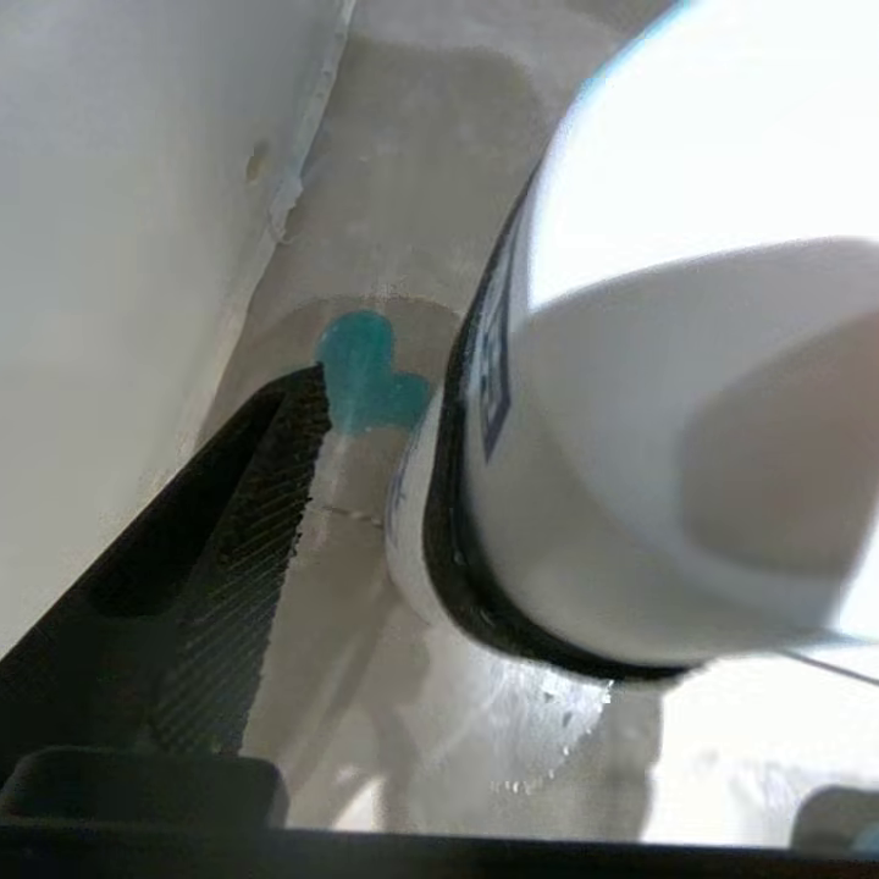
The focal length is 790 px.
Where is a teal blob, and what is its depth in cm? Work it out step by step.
Position in the image: (377, 398)
Edges: (359, 311), (385, 424)
Size in the image = sqrt((385 - 359)^2 + (424 - 311)^2) = 116 px
Real size ≈ 4.4 cm
Distance from the camera = focal length * real size / size in the image = 790 * 4.4 / 116 = 30.0 cm
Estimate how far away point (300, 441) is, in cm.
10.6
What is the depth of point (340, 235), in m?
0.30
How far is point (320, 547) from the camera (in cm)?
27.7
